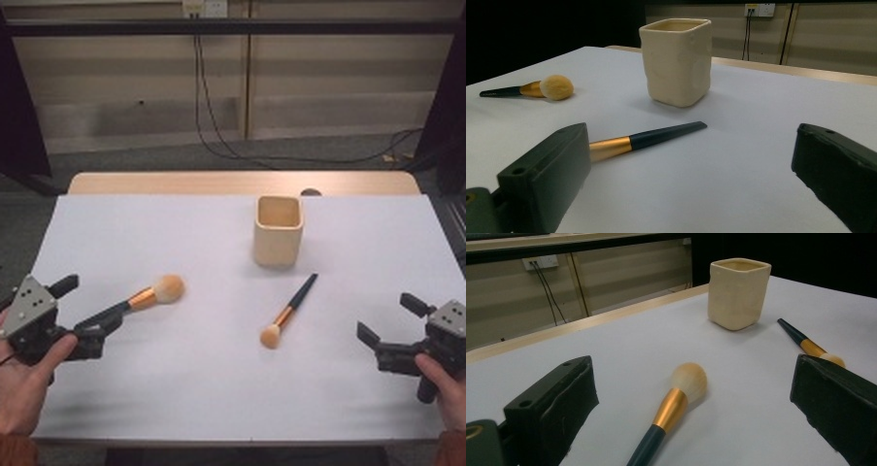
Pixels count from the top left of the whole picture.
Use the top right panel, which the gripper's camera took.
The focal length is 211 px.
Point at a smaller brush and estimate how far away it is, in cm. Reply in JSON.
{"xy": [645, 138], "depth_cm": 24.1}
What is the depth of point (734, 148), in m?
0.232
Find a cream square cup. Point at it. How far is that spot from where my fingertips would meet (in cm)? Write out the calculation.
Where the fingertips would meet: at (687, 128), depth ~ 11.2 cm
Cream square cup: at (676, 60), depth ~ 26.4 cm
Ahead = object depth - fingertip depth = 26.4 - 11.2 = 15.2 cm
Right of the fingertips ~ -0.2 cm
Down from the fingertips ~ -7.6 cm
Straight-line distance = sqrt(ahead**2 + right**2 + down**2) = sqrt(15.2**2 + (-0.2)**2 + (-7.6)**2) = 17.0 cm
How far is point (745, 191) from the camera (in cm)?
18.6
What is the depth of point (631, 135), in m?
0.242
